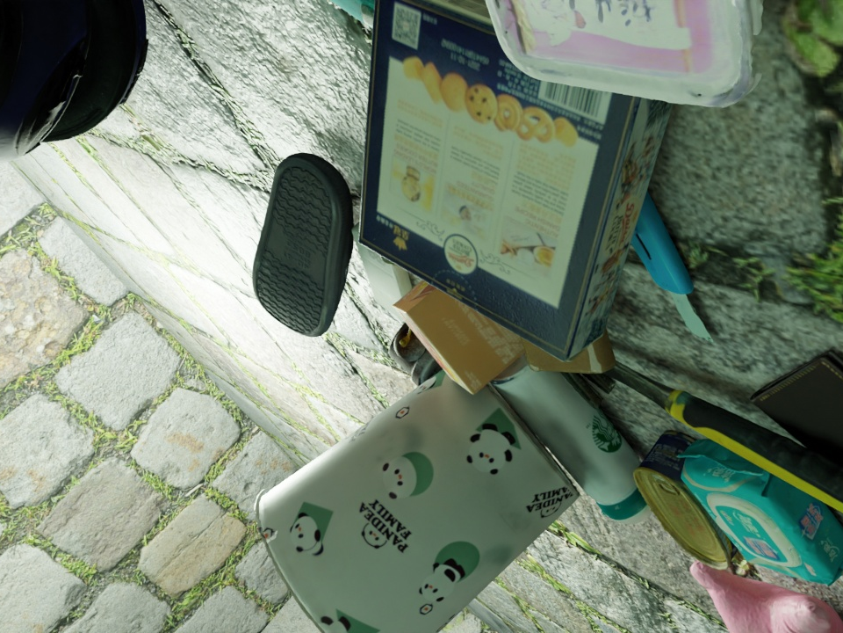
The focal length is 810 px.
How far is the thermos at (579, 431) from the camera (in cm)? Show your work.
Edges: (519, 362), (645, 510)
Actual size across the view ≈ 19.0 cm
Size in pixels = √((645 − 519)² + (510 − 362)²) = 194 px
Depth = focal length × actual size / size in pixels = 810 × 19.0 / 194 = 79.3 cm
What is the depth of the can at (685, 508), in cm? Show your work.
Edges: (667, 430), (720, 569)
Actual size across the view ≈ 13.7 cm
Size in pixels = √((720 − 667)² + (569 − 430)²) = 149 px
Depth = focal length × actual size / size in pixels = 810 × 13.7 / 149 = 74.5 cm
